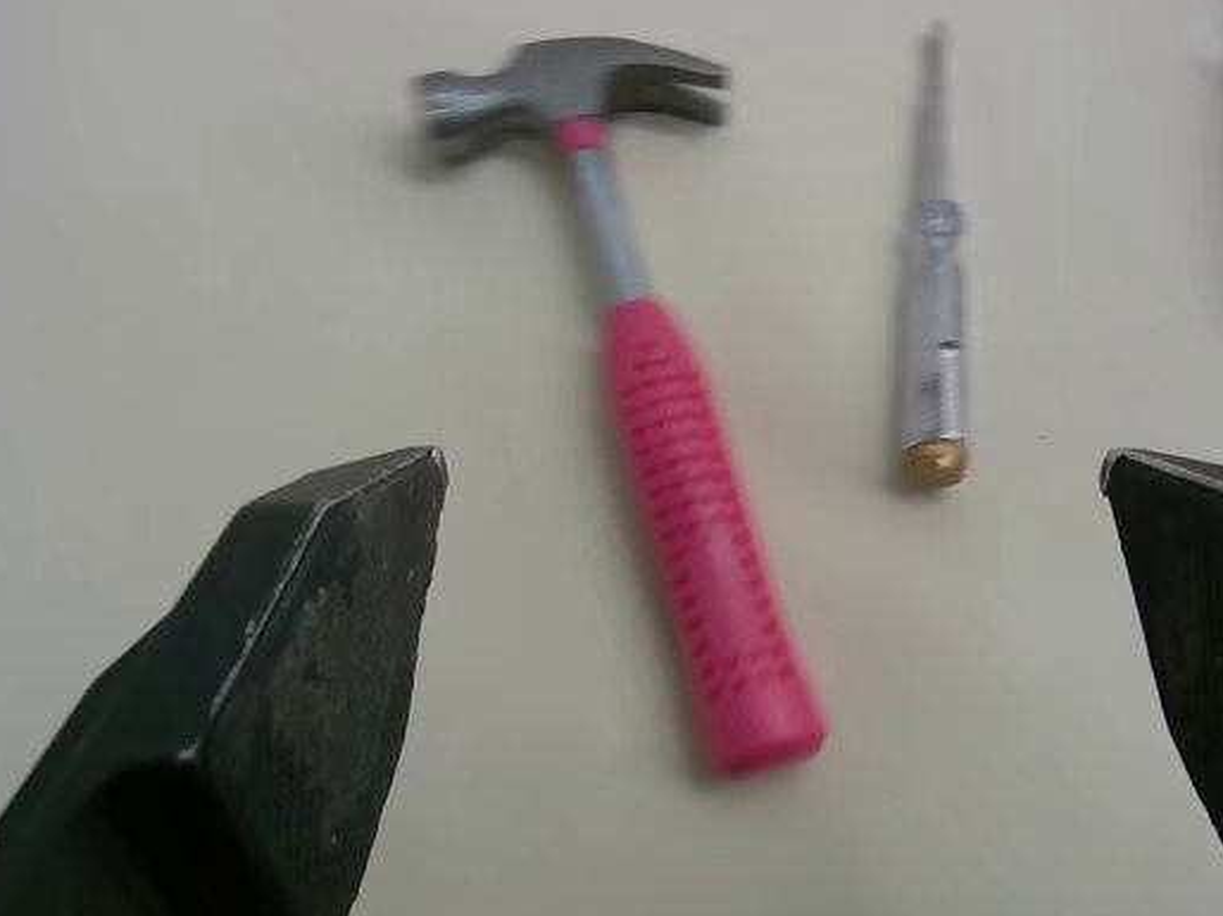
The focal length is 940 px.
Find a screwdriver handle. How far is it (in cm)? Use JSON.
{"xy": [755, 698], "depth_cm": 17.2}
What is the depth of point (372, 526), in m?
0.078
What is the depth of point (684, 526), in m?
0.189
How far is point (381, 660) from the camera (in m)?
0.079
